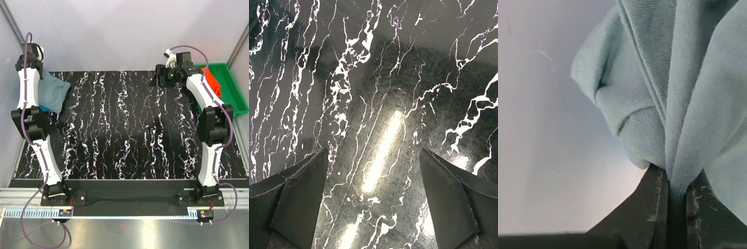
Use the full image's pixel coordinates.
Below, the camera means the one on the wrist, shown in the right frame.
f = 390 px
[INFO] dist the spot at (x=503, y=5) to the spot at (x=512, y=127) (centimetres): 6.8
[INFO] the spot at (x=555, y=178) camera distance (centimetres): 27.7
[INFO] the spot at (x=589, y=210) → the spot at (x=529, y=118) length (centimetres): 11.8
